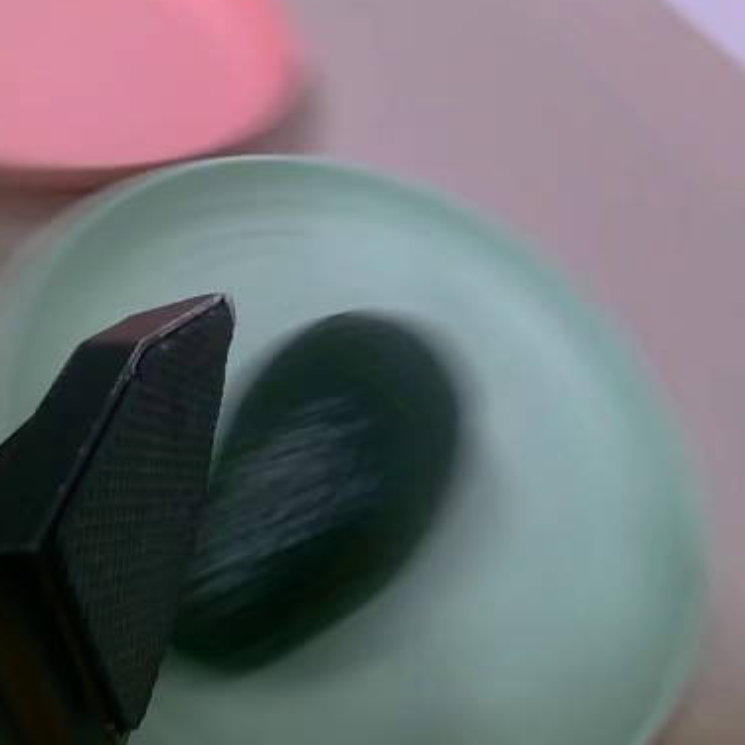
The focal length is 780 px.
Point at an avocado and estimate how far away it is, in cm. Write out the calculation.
Location: (309, 483)
Endpoints: (262, 666), (389, 321)
Span in the image = sqrt((389 - 262)^2 + (666 - 321)^2) = 368 px
Physical span: about 8.0 cm
Distance = focal length * physical span / span in the image = 780 * 8.0 / 368 = 17.0 cm
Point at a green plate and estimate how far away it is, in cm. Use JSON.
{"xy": [589, 491], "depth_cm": 23.1}
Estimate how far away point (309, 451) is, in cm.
16.0
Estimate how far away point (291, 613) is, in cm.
15.2
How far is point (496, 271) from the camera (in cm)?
27.7
